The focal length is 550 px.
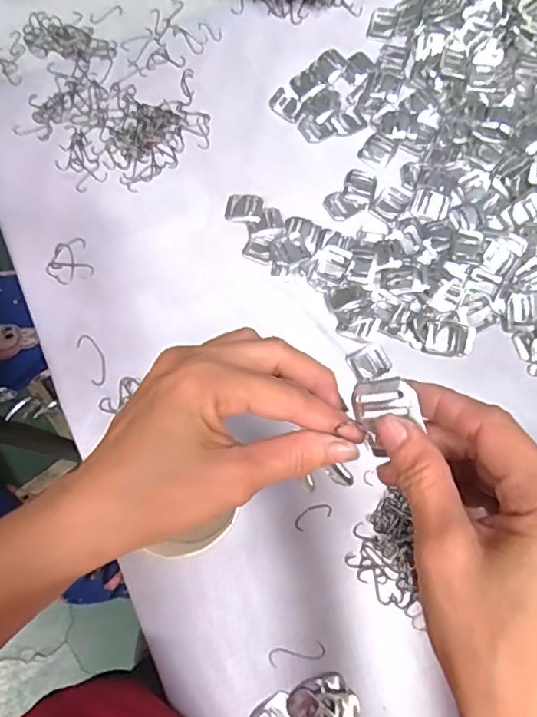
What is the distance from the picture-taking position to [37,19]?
60.3 centimetres

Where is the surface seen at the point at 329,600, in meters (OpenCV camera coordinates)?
(0.049, 0.196, 0.442)

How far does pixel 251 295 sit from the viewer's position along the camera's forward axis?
0.510 m

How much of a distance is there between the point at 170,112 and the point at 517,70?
36.8cm

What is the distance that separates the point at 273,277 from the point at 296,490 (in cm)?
19.6

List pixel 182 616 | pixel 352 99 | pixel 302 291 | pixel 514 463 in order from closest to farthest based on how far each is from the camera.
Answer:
pixel 514 463 → pixel 182 616 → pixel 302 291 → pixel 352 99

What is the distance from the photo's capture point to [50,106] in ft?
1.854

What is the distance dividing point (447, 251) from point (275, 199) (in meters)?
0.171

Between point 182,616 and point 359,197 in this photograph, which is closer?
point 182,616

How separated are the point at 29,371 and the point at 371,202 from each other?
444 mm

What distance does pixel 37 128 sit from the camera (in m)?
0.556

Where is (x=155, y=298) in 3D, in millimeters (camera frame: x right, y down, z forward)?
(-105, -56, 508)

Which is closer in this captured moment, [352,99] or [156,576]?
[156,576]

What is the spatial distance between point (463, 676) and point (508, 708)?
0.015 m

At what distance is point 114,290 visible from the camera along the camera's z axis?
0.509m

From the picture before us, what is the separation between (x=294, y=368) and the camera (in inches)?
9.46

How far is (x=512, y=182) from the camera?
530mm

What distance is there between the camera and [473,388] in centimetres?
49.3

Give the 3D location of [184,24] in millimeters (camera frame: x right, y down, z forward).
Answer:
(-92, -366, 599)

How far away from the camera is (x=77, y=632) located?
46.12 inches

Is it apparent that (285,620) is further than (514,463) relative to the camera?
Yes

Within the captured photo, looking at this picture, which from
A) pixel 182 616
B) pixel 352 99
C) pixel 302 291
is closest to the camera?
pixel 182 616

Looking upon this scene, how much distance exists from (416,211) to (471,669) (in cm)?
43.6
